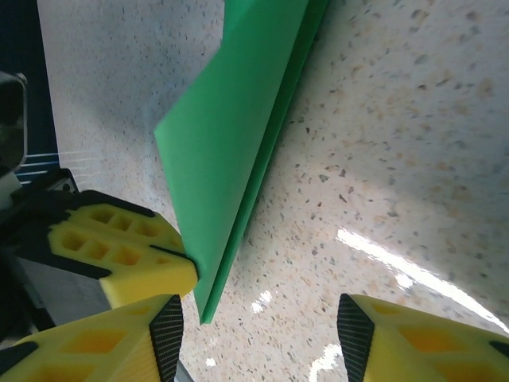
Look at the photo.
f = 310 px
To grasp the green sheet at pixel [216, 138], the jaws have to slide left.
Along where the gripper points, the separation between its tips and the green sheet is 3.2 cm.
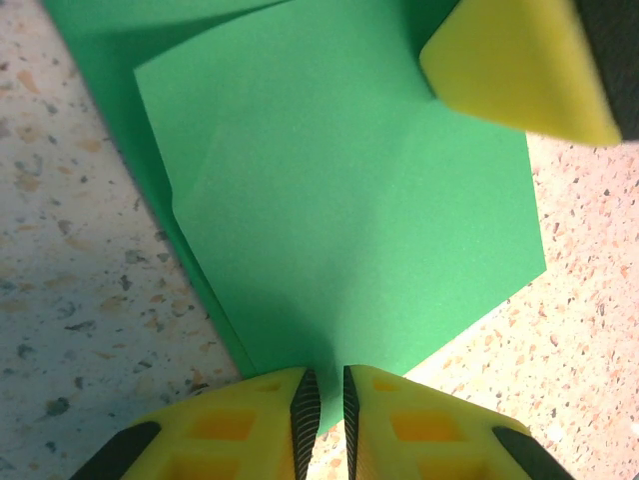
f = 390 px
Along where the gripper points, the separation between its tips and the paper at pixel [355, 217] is 1.4 cm.
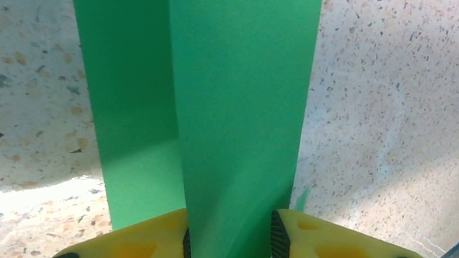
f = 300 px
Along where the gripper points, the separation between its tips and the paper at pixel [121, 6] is 2.6 cm.
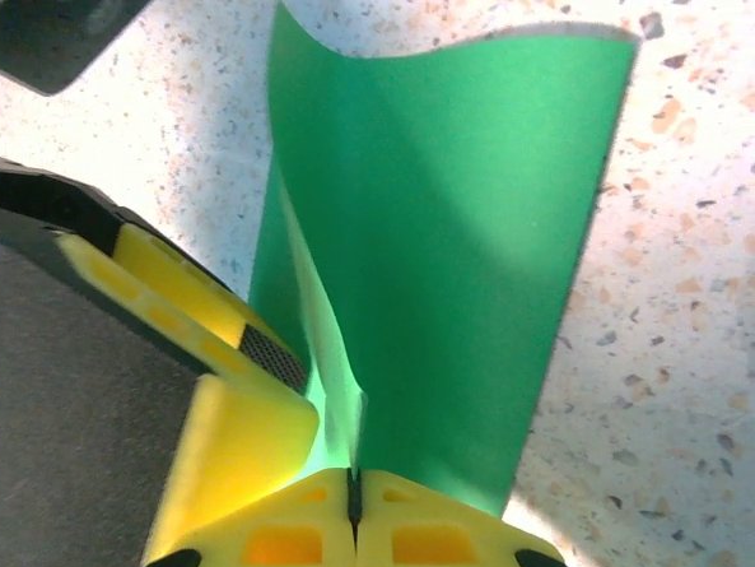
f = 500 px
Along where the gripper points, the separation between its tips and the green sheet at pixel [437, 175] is 4.2 cm.
